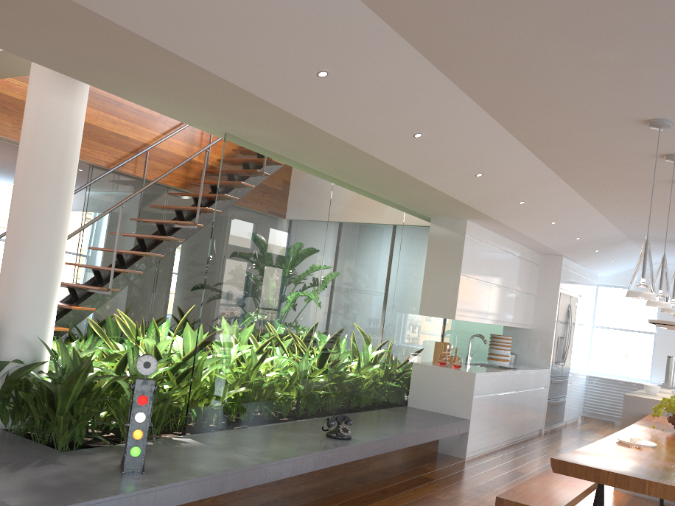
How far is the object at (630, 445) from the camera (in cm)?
374.3
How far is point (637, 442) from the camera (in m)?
3.82
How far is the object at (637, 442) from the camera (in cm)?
382.3
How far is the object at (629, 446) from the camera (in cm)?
371.5
